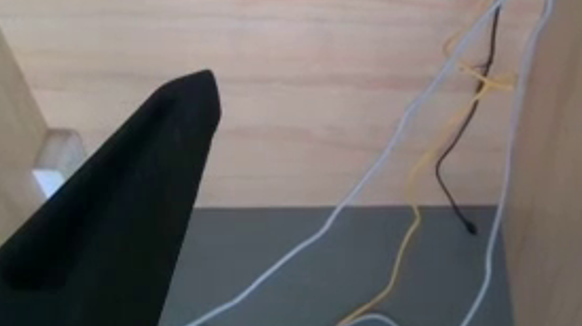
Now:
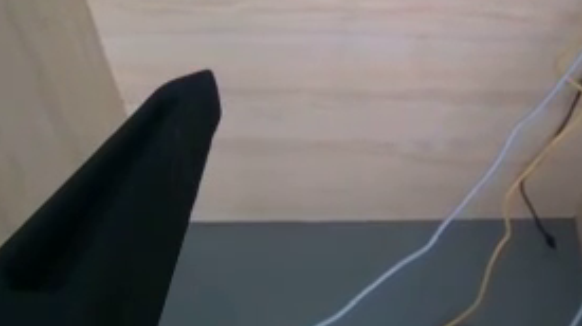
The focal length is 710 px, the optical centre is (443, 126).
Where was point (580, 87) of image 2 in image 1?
[476, 71]
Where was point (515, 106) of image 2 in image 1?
[422, 91]
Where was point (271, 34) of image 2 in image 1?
[167, 17]
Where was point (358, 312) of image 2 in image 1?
[271, 296]
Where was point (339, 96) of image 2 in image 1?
[244, 80]
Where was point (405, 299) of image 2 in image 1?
[319, 284]
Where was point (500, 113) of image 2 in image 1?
[407, 98]
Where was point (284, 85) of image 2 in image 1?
[187, 69]
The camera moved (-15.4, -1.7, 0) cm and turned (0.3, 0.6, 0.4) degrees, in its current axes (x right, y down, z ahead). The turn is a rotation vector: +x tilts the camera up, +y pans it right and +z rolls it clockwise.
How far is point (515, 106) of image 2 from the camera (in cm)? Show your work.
Match in image 1: (422, 91)
Lens distortion: small
Corrected for the turn = (422, 91) rotated by (-0.3, -0.6, -0.4) degrees = (414, 95)
Parallax in x = 414 - 515 = -101 px
Pixels from centre = 414 - 443 = -29 px
Depth = (focal length × move right - pixels from centre × move ahead) / parallax = (710 × (-15.4) - (-29) × 0) / (-101) = (-10934 - 0) / (-101) = -10934 / (-101) = 108.3 cm
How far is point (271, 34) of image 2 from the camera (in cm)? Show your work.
Match in image 1: (167, 17)
Lens distortion: small
Corrected for the turn = (167, 17) rotated by (-0.3, -0.6, -0.4) degrees = (158, 22)
Parallax in x = 158 - 271 = -113 px
Pixels from centre = 158 - 443 = -285 px
Depth = (focal length × move right - pixels from centre × move ahead) / parallax = (710 × (-15.4) - (-285) × 0) / (-113) = (-10934 - 0) / (-113) = -10934 / (-113) = 96.8 cm
